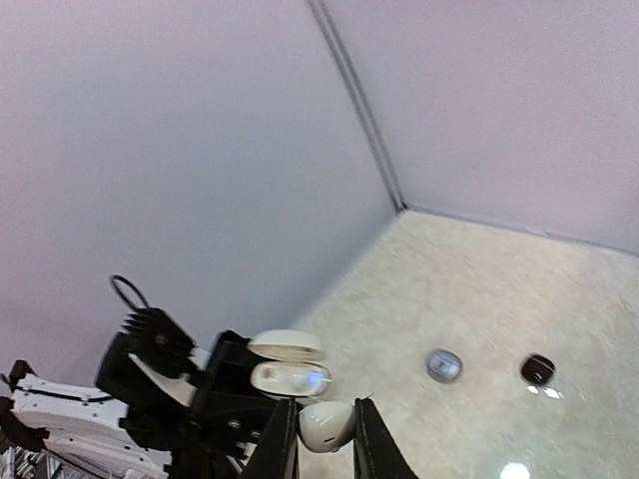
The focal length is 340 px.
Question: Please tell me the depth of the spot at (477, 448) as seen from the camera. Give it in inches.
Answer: About 15.3 inches.

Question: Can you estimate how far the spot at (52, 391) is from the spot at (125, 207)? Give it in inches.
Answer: About 12.4 inches.

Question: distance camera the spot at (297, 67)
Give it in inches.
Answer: About 26.0 inches.

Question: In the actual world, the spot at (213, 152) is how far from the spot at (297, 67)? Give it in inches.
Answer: About 10.3 inches.

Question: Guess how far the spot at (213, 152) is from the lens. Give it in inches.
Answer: About 23.1 inches.

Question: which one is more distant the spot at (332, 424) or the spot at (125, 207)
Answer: The spot at (125, 207).

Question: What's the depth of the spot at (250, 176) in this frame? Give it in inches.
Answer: About 25.4 inches.

